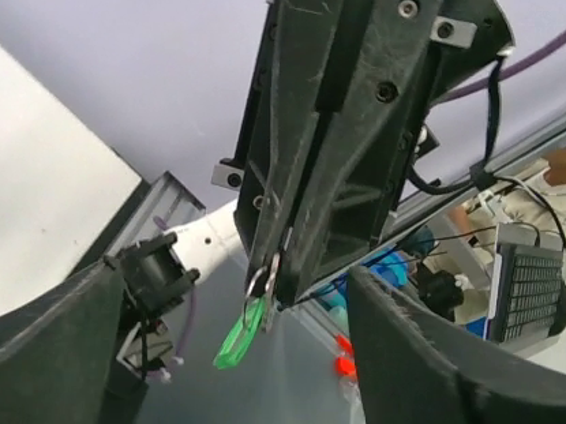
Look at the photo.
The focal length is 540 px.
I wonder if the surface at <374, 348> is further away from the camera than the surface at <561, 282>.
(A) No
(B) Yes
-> (A) No
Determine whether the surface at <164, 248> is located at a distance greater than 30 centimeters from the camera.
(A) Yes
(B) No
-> (A) Yes
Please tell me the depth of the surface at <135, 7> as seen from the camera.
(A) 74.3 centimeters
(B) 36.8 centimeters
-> (A) 74.3 centimeters
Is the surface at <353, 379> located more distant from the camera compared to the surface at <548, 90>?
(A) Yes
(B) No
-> (A) Yes
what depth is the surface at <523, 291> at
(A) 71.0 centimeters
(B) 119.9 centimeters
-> (A) 71.0 centimeters
